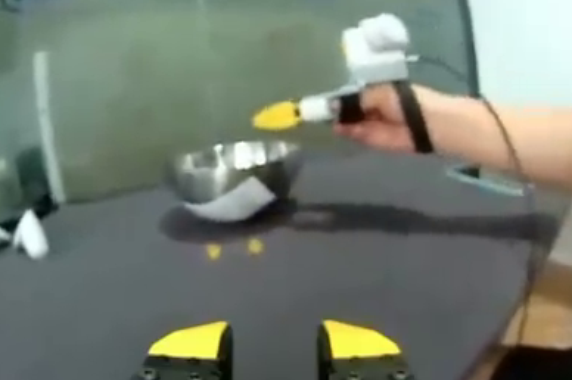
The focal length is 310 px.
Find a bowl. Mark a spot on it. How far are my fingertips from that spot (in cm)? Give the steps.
Where the fingertips would meet: pixel (270, 295), depth ≈ 12.4 cm
Bowl: pixel (226, 181), depth ≈ 35.1 cm
Ahead = object depth - fingertip depth = 35.1 - 12.4 = 22.7 cm
Right of the fingertips ≈ -5.5 cm
Down from the fingertips ≈ -4.3 cm
Straight-line distance = √(ahead² + right² + down²) = √(22.7² + (-5.5)² + (-4.3)²) = 23.7 cm
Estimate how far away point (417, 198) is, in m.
0.43
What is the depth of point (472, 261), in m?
0.25
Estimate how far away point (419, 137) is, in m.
0.30
